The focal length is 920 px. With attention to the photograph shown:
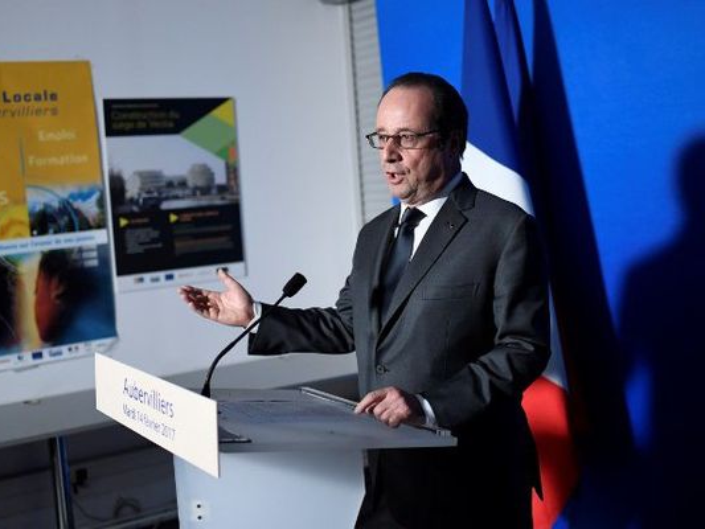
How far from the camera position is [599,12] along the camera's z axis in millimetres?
2509

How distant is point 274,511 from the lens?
1749 millimetres

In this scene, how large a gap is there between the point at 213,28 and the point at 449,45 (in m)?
1.20

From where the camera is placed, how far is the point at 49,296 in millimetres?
3461

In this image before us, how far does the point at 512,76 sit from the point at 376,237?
96 centimetres

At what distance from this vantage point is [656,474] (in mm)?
2513

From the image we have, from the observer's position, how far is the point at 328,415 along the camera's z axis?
64.3 inches

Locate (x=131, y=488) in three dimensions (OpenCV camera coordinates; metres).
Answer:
(-0.93, 0.94, 3.86)

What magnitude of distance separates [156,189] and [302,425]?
238cm

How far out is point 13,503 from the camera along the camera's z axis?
141 inches

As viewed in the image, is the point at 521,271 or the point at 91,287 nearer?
the point at 521,271

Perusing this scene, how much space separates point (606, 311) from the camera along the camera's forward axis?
2596 mm

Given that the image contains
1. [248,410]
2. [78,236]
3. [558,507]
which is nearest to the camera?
[248,410]

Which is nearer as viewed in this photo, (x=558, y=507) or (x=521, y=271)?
(x=521, y=271)

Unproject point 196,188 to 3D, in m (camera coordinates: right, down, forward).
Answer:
(-0.65, -0.32, 3.82)

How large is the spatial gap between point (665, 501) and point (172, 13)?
2.59m

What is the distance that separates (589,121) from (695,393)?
0.79m

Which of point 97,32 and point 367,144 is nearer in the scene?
point 97,32

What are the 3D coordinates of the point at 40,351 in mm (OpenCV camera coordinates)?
(-1173, 326, 3447)

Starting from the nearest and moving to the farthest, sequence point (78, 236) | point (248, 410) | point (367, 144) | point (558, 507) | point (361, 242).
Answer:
point (248, 410) < point (361, 242) < point (558, 507) < point (78, 236) < point (367, 144)

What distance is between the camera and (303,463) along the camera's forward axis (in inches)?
69.0

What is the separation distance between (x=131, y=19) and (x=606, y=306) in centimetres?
218

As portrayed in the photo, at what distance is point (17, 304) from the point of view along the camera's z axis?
11.1 feet
